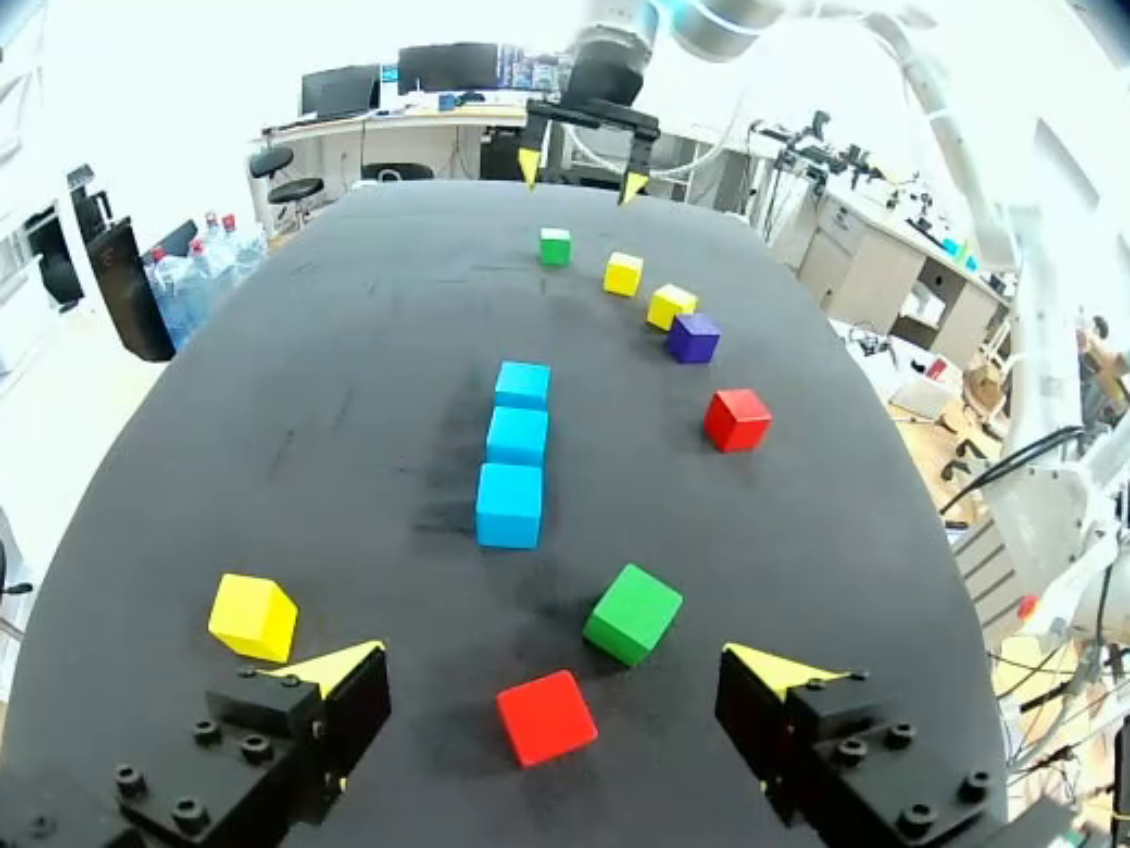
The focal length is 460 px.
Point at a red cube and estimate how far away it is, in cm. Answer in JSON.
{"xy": [548, 716], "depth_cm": 15.4}
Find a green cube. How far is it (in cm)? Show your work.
Location: (631, 609)
Opposite edges: (600, 596), (663, 636)
Span in pixels = sqrt((663 - 600)**2 + (636 - 596)**2) = 75 px
Physical span ~ 3.2 cm
Distance = focal length * physical span / span in pixels = 460 * 3.2 / 75 = 19.6 cm
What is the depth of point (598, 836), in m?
0.15
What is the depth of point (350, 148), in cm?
232.1
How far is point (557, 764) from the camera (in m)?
0.17
